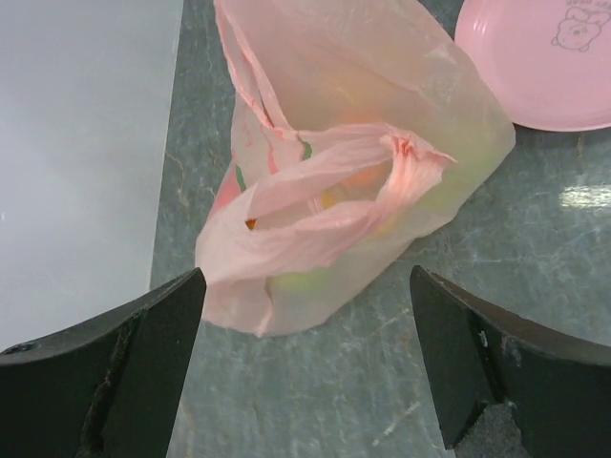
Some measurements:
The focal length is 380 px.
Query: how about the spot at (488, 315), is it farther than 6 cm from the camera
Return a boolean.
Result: True
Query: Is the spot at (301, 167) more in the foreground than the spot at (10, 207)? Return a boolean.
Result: True
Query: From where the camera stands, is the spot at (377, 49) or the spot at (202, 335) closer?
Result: The spot at (377, 49)
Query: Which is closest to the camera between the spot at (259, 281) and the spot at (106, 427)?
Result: The spot at (106, 427)
